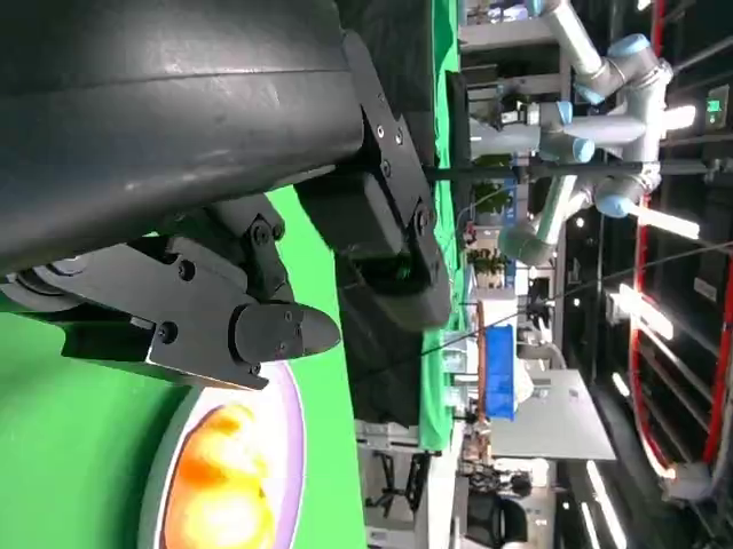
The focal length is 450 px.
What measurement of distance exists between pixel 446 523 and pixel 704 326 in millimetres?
4713

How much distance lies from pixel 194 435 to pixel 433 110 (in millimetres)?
816

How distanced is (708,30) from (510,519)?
517.5cm

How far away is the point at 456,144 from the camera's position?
1196mm

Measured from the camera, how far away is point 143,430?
248 mm

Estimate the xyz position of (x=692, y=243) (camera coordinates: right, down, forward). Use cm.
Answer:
(364.7, -38.0, 509.1)

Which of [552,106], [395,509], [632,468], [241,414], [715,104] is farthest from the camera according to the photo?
[632,468]

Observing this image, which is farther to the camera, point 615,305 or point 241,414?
point 615,305

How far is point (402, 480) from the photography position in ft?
13.22

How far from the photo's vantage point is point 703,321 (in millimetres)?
4815

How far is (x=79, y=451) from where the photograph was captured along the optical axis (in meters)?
0.21

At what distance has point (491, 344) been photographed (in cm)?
115.7

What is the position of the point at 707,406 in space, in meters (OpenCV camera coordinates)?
(3.448, 1.353, 4.593)

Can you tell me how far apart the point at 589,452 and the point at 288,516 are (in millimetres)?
1193

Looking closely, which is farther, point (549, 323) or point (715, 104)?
point (549, 323)

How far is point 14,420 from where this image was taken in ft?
0.58

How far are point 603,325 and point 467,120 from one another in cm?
582.4

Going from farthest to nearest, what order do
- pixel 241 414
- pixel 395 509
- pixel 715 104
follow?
pixel 715 104 → pixel 395 509 → pixel 241 414

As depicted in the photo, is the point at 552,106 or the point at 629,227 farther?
the point at 629,227

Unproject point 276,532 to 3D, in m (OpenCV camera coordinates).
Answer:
(-0.078, 0.211, 0.365)

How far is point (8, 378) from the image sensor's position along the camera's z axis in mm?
177

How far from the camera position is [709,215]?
4843 mm

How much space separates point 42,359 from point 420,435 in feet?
3.25
